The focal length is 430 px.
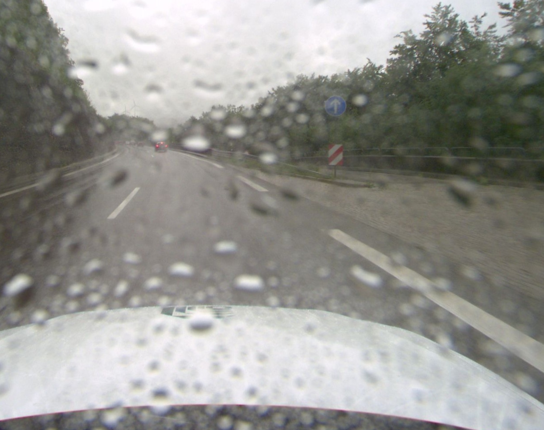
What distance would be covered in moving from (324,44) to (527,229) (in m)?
9.92

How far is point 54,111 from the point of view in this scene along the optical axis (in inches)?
1010

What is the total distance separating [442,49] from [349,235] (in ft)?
127

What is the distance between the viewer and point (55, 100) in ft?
87.1

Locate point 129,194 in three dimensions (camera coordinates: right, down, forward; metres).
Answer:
(-4.22, -0.56, 12.18)

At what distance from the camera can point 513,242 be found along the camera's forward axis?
7.18m

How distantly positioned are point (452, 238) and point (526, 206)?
464cm

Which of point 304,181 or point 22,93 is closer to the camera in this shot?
point 304,181

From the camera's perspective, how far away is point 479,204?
10989 mm

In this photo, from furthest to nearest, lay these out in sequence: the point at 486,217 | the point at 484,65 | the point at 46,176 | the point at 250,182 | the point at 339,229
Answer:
the point at 484,65, the point at 46,176, the point at 250,182, the point at 486,217, the point at 339,229

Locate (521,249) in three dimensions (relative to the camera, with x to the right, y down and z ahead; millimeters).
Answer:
(3253, 368, 6753)

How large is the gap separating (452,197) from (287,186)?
5.79m

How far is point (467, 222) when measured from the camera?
8.74 m

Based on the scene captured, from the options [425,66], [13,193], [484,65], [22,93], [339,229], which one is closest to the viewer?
[339,229]

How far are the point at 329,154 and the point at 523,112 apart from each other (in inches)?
417

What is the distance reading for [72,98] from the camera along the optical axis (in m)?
33.2

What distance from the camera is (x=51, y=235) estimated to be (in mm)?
6747

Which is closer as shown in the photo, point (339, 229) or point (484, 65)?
point (339, 229)

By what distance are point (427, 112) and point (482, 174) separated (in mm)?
9879

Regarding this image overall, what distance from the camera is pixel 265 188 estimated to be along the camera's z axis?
13874 mm

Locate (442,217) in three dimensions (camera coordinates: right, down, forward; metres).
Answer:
(3.20, -0.04, 9.36)

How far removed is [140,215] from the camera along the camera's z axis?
884 cm

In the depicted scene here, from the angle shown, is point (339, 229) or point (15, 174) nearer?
point (339, 229)
